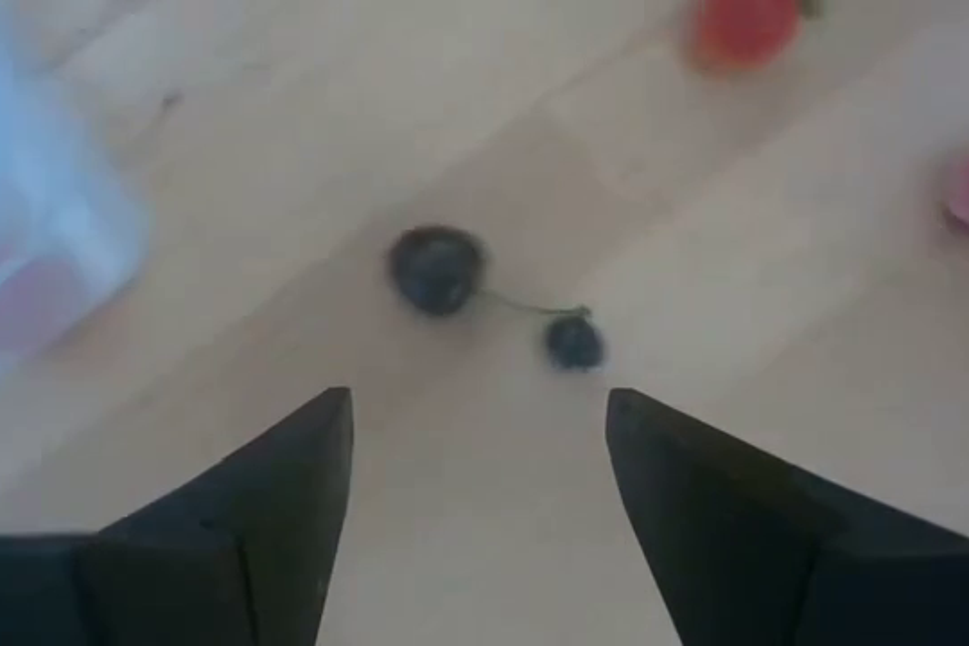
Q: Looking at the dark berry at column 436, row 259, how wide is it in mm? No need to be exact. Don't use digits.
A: Twenty-six millimetres
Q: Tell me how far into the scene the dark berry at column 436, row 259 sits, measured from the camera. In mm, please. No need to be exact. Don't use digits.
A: One hundred sixty millimetres
